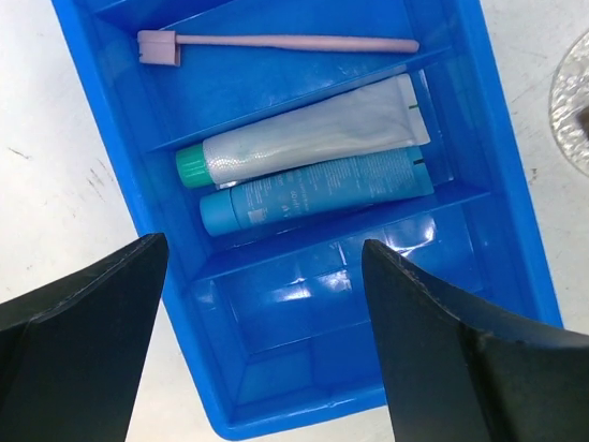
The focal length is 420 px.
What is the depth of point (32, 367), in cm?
7.1
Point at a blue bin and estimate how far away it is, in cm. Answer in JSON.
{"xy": [265, 304], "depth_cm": 31.2}
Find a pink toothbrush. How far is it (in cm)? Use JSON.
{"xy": [158, 44], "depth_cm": 27.5}
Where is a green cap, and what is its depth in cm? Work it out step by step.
Location: (191, 166)
Edges: (178, 172), (205, 163)
Span in the image = √((205 - 178)² + (172 - 163)²) = 28 px
Actual span ≈ 1.9 cm
Distance from the camera = focal length × actual span / span in the image = 420 × 1.9 / 28 = 28.5 cm
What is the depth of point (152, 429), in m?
0.338
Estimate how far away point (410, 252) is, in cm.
29.8
